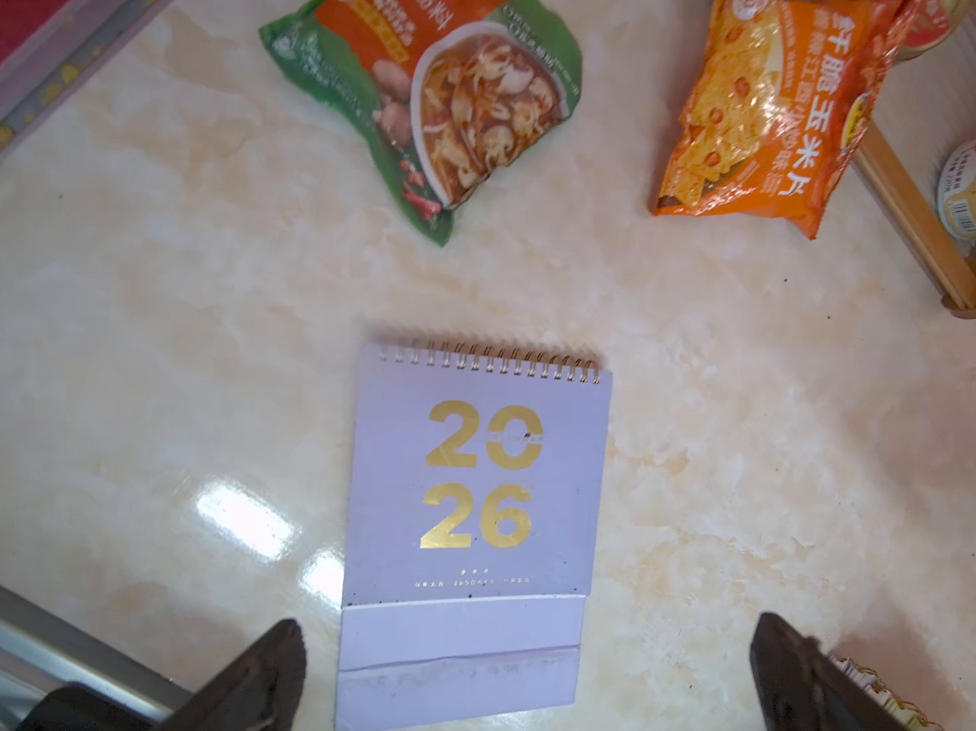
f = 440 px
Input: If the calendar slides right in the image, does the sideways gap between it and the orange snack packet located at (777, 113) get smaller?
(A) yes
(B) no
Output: A
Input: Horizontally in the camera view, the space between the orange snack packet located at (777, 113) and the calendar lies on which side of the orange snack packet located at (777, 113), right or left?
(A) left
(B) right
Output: A
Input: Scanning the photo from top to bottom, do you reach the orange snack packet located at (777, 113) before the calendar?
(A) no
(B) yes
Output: B
